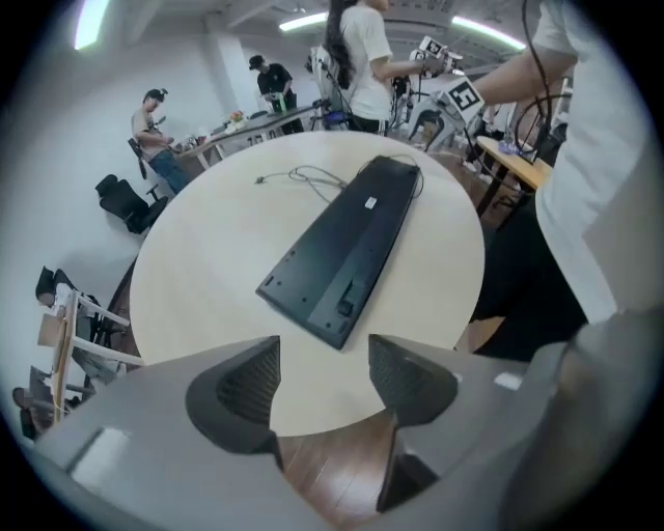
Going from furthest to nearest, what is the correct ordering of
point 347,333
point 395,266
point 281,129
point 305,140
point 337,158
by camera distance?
point 281,129 > point 305,140 > point 337,158 > point 395,266 > point 347,333

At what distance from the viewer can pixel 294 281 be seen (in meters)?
0.198

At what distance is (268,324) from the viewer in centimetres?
18.5

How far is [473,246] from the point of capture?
216mm

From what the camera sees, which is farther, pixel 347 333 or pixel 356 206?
pixel 356 206

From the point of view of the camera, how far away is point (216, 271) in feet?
0.770

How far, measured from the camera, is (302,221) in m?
0.276

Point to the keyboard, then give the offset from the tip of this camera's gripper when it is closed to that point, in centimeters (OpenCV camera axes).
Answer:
(348, 245), offset (1.9, -8.0, 11.1)

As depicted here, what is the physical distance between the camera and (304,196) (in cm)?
31.5

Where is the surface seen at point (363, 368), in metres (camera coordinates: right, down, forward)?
(0.037, 0.113, 0.148)

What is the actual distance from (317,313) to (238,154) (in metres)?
0.745

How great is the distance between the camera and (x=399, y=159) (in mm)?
384

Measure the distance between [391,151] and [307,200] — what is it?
0.345 m

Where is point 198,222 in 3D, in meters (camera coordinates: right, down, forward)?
(-0.322, -0.102, 0.314)

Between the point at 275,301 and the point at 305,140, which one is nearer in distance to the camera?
the point at 275,301

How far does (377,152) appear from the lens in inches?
16.10

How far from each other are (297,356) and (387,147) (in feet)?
1.978

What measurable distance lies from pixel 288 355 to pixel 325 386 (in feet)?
0.176
